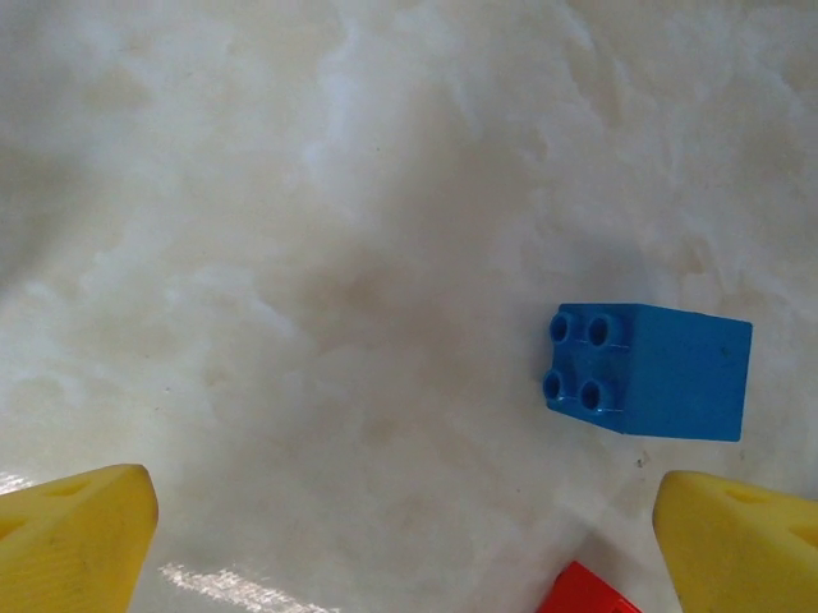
Hey, is the blue lego within 100 mm of your fingertips right now? -> Yes
